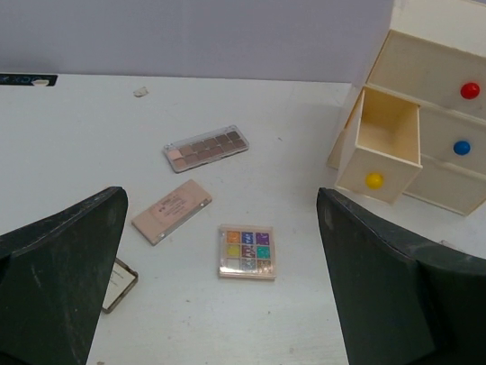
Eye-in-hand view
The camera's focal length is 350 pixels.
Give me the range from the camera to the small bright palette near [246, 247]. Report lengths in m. 0.457
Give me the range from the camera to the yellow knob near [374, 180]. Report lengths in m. 0.403
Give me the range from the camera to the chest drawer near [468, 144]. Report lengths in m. 0.460
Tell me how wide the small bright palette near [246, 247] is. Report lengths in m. 0.071
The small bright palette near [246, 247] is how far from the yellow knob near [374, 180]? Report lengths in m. 0.179
